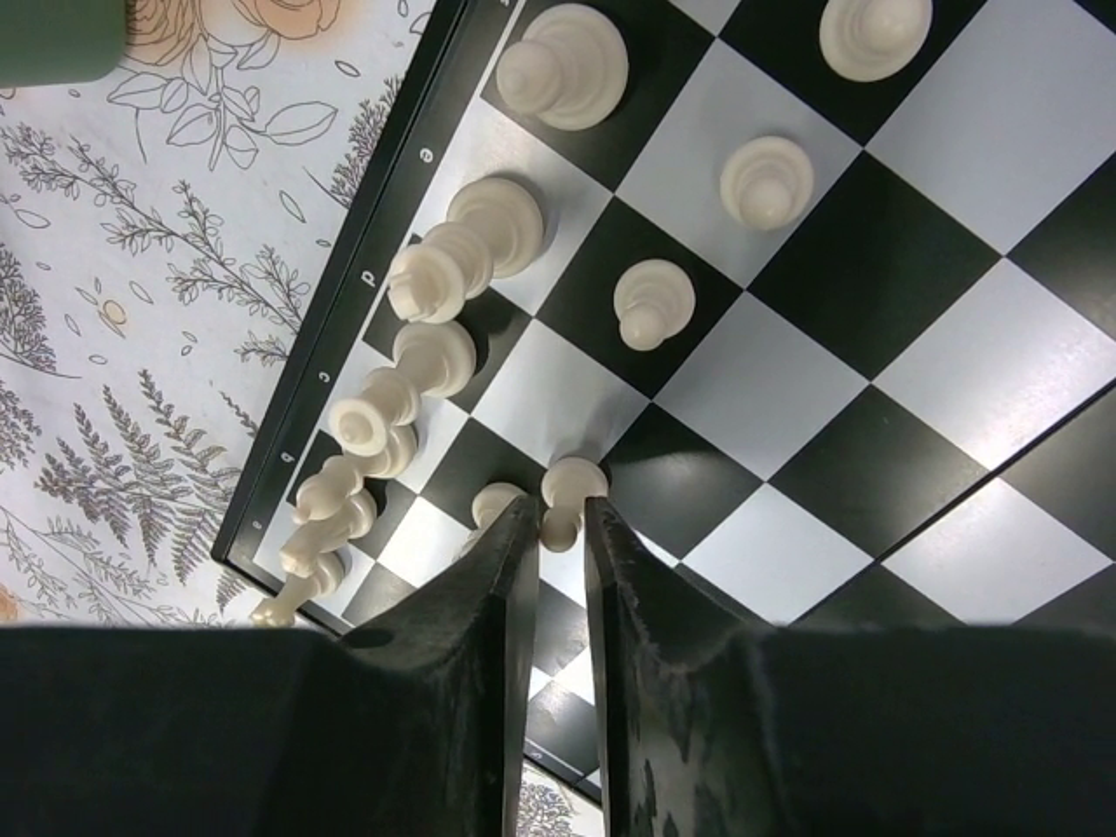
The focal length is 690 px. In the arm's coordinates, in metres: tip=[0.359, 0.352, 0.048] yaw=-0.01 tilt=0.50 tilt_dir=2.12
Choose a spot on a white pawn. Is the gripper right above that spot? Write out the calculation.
White pawn: pixel (653, 300)
Going straight down, the gripper lands at: (564, 501)
Offset right in the image: about 0.018 m
Offset up in the image: about 0.046 m
Image right, in the arm's axes = (cos(yaw), sin(yaw)) = (cos(-0.01), sin(-0.01)) = (1.000, -0.010)
Image up, in the arm's axes = (-sin(yaw), cos(yaw)) = (0.010, 1.000)
Move = offset right * image right + offset up * image up = 0.018 * (1.000, -0.010) + 0.046 * (0.010, 1.000) = (0.018, 0.046) m
Target = tip + move = (0.359, 0.352) + (0.018, 0.046) = (0.377, 0.398) m
Length of the move = sqrt(0.018^2 + 0.046^2) = 0.049 m
Lined up (within 0.02 m)? 0.049 >= 0.02, so no
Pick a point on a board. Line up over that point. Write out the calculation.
Board: pixel (869, 436)
Going straight down, the gripper lands at: (564, 501)
Offset right in the image: about 0.062 m
Offset up in the image: about 0.018 m
Image right, in the arm's axes = (cos(yaw), sin(yaw)) = (cos(-0.01), sin(-0.01)) = (1.000, -0.010)
Image up, in the arm's axes = (-sin(yaw), cos(yaw)) = (0.010, 1.000)
Move = offset right * image right + offset up * image up = 0.062 * (1.000, -0.010) + 0.018 * (0.010, 1.000) = (0.062, 0.017) m
Target = tip + move = (0.359, 0.352) + (0.062, 0.017) = (0.421, 0.369) m
Length of the move = sqrt(0.062^2 + 0.017^2) = 0.064 m
Already lined up (within 0.02 m)? 0.064 >= 0.02, so no
